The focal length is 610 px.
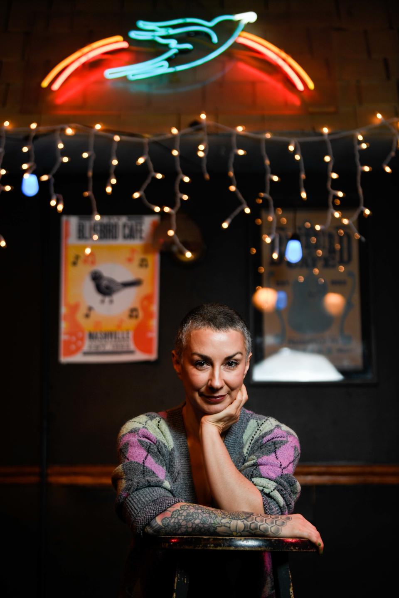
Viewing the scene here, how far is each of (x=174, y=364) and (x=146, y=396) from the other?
6.62ft

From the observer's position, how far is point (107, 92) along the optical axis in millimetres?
3875

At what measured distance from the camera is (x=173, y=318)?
4.29m

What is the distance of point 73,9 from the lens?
399cm

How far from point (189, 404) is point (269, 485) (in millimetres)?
440

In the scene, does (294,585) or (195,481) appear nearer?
(195,481)

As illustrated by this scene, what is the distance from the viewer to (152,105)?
151 inches

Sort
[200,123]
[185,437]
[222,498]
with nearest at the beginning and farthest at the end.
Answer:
[222,498]
[185,437]
[200,123]

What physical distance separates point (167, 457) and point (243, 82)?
263 centimetres

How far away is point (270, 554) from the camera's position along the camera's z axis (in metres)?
1.90

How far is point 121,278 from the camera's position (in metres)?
4.32

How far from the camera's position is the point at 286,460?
2.05 metres

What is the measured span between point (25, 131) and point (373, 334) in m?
2.65

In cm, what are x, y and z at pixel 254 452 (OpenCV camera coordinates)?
(19, 54, 214)

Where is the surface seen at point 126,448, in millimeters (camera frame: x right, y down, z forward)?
(-246, 506, 2064)

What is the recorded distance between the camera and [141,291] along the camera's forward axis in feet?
14.1

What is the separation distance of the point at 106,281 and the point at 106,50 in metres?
1.52

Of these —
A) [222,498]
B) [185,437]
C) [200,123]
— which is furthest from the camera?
[200,123]

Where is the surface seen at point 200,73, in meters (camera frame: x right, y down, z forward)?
(0.00, -1.44, 3.89)

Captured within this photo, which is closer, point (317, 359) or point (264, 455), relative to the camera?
point (264, 455)

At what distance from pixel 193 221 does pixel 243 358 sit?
7.71 feet

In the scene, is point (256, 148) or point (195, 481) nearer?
point (195, 481)

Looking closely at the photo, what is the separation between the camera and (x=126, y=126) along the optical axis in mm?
3770
